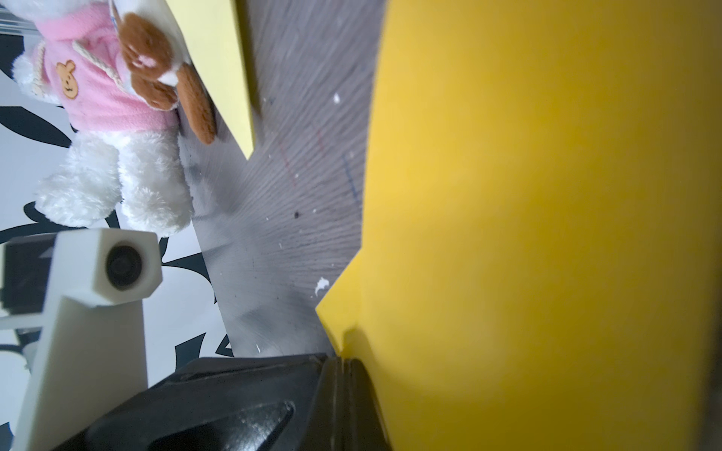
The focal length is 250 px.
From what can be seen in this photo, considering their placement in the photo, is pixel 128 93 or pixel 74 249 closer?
pixel 74 249

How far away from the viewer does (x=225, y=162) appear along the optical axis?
183mm

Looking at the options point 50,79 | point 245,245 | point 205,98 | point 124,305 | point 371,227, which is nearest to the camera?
point 371,227

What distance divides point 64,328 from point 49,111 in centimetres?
67.7

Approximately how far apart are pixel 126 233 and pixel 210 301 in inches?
21.91

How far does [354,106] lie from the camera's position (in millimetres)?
63

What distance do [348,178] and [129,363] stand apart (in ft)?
0.435

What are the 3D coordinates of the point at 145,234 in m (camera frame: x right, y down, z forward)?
(-0.097, 0.003, 0.121)

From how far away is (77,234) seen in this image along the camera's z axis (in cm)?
9.9

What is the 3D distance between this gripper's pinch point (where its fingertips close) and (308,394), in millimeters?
18

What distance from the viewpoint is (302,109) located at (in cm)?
8.2

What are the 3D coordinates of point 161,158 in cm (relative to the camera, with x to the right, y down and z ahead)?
(-21.0, -7.3, 28.4)

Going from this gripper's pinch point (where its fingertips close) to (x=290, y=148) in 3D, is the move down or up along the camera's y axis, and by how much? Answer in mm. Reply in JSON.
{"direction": "up", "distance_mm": 79}

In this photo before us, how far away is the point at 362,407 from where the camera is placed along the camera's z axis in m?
0.071

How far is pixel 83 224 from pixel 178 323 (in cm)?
32.1

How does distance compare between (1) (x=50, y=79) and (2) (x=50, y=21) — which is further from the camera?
(1) (x=50, y=79)

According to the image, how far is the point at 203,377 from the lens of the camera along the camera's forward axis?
0.344 ft

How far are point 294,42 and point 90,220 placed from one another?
38.4cm

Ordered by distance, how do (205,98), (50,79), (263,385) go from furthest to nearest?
(50,79) > (205,98) > (263,385)

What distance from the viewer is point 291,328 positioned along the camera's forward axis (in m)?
0.157

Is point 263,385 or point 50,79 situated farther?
point 50,79

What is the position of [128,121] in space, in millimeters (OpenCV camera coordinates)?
(-235, -106, 269)

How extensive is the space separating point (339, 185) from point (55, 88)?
0.387m

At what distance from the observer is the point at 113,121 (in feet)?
0.875

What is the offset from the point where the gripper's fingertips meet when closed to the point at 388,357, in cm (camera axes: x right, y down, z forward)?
(1.2, -1.4, -1.8)

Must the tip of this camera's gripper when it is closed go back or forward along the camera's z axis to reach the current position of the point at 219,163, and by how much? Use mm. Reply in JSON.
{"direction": "forward", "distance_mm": 103}

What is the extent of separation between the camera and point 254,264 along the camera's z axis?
0.627ft
